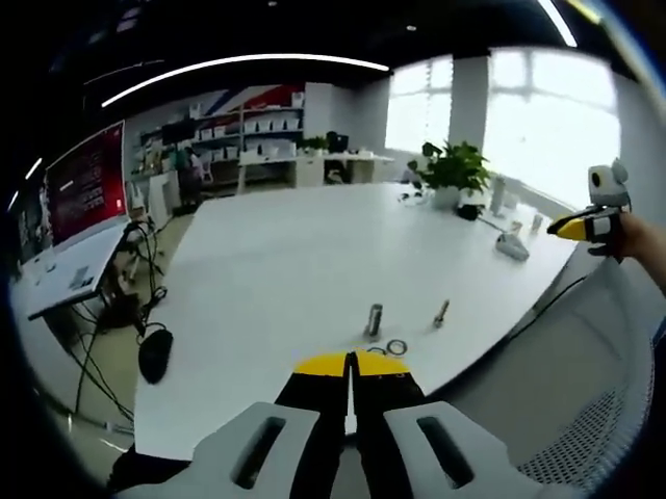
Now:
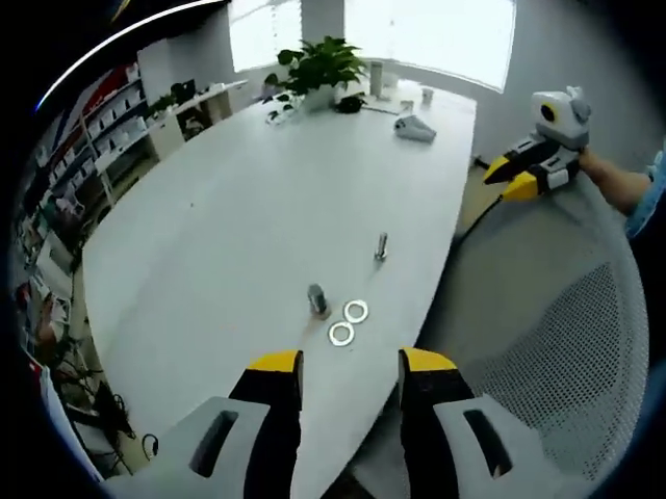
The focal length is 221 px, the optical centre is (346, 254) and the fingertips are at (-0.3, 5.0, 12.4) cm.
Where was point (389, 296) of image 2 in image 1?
[432, 352]
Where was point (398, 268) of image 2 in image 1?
[449, 336]
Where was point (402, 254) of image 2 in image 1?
[456, 328]
